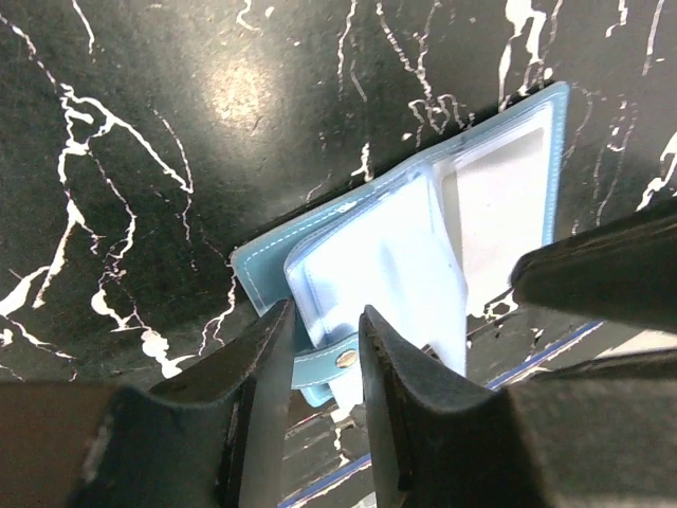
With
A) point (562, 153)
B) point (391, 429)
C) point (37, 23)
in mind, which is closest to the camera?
point (391, 429)

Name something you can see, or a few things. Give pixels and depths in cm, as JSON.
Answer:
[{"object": "holder", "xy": [423, 245], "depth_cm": 17.8}]

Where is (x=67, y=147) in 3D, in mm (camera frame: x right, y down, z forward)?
(-69, -28, 107)

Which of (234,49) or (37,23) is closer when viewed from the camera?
(37,23)

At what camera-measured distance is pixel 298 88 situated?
127 mm

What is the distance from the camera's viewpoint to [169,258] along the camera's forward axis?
136mm

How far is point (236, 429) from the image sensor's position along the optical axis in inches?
2.52

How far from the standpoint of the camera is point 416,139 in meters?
0.157

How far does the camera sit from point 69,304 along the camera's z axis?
0.128 meters

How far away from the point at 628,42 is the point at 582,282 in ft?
0.470

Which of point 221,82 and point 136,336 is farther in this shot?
point 136,336

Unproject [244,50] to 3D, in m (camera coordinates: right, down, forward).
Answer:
(-0.024, -0.057, 0.114)

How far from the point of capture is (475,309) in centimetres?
23.9

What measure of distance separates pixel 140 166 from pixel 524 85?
0.492ft

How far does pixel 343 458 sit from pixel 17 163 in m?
0.239

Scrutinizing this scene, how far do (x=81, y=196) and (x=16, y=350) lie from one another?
0.056m

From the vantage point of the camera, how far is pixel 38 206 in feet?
0.363

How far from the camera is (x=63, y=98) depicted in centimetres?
10.1
